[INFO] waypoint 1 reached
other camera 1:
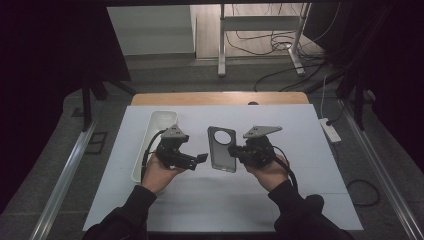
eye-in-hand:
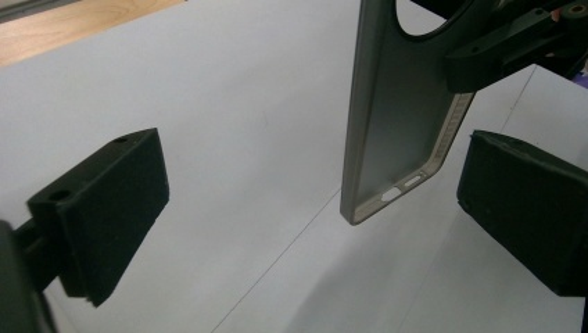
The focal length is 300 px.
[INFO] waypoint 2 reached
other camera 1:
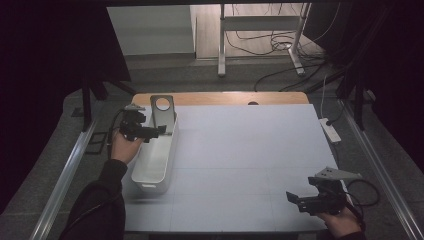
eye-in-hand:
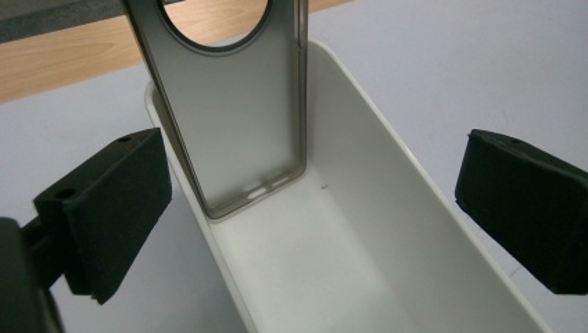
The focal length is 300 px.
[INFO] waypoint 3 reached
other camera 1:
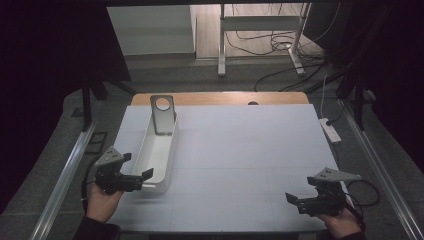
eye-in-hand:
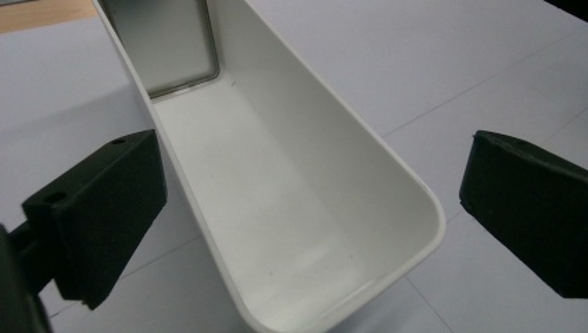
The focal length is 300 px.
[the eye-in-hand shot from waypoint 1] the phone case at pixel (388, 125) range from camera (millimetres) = 147
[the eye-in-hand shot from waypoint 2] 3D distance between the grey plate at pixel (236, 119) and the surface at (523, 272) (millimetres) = 227
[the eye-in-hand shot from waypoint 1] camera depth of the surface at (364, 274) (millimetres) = 218
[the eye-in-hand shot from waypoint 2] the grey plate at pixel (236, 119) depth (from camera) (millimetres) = 169
